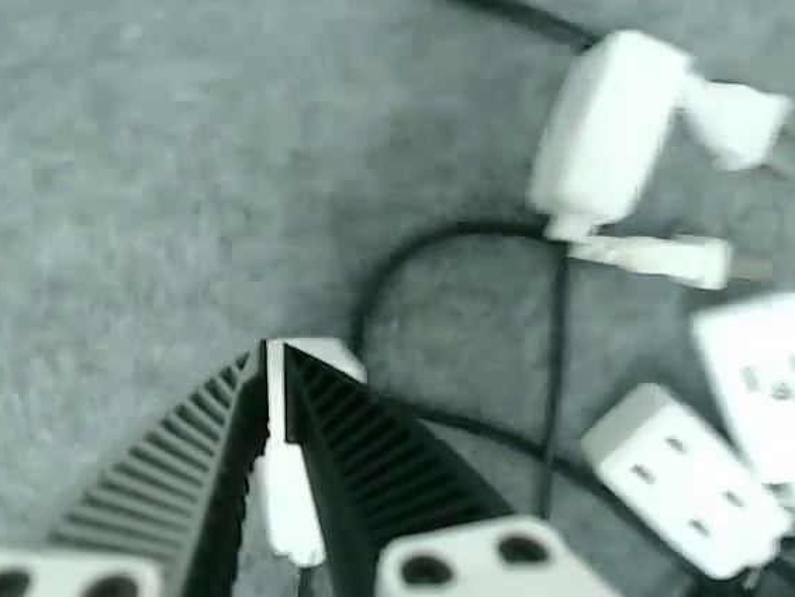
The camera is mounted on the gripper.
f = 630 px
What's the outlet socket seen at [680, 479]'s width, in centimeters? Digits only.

3.1

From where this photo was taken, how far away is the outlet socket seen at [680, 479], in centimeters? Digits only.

17.4

